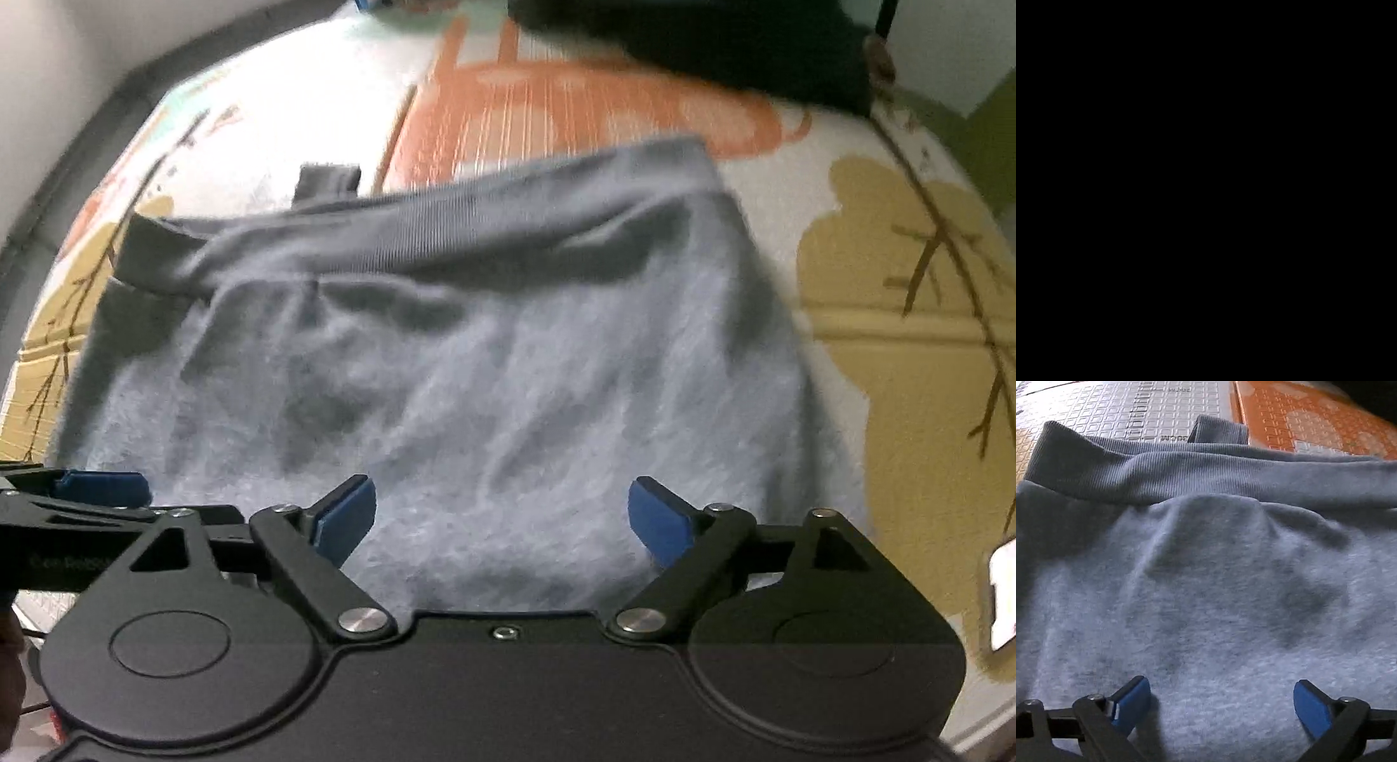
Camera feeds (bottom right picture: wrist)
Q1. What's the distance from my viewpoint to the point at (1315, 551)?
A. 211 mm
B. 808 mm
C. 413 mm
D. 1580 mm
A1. A

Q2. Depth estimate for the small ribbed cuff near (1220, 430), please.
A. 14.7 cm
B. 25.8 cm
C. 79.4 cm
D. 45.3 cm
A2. B

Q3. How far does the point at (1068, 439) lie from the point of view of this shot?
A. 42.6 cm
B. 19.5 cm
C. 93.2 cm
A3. B

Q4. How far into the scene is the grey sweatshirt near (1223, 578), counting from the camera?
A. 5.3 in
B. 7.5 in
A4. B

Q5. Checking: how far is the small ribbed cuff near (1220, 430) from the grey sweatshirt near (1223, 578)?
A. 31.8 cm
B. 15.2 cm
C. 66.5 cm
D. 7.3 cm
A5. B

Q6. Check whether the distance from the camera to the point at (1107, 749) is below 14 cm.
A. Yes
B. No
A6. A

